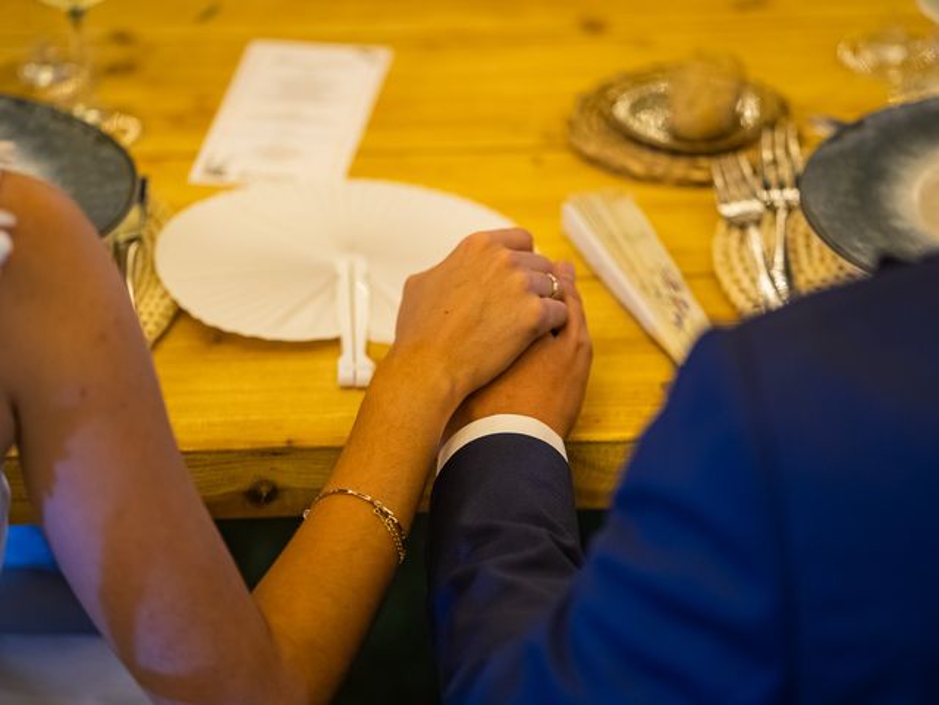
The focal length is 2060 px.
Estimate the camera's range to the fork at pixel (x=779, y=194).
A) 0.36 m
B) 0.74 m
C) 3.12 m
D) 1.52 m
=> D)
How distant is the round straw placemat at pixel (x=147, y=276) from the menu card at pixel (x=292, y=113)?
A) 0.43 m
B) 0.27 m
=> B)
I want to know how far the woven placemat at pixel (x=636, y=152) is from the fork at pixel (x=779, y=194).
A) 0.12 m
B) 0.22 m
C) 0.39 m
=> A)
Is it the spot at (x=925, y=218) or the menu card that's closer to the camera?
A) the menu card
B) the spot at (x=925, y=218)
=> B)
How far away from the viewer does the woven placemat at pixel (x=636, y=152) sit?
A) 0.40 m
B) 0.80 m
C) 1.58 m
D) 0.20 m
=> C)
How far apart, point to point, are the spot at (x=209, y=2) and the spot at (x=834, y=178)?
A) 0.64 m
B) 1.33 m
C) 0.93 m
D) 1.91 m
=> A)
Between the spot at (x=834, y=178) and the spot at (x=209, y=2), which is nearer the lens?
A) the spot at (x=834, y=178)
B) the spot at (x=209, y=2)
=> A)
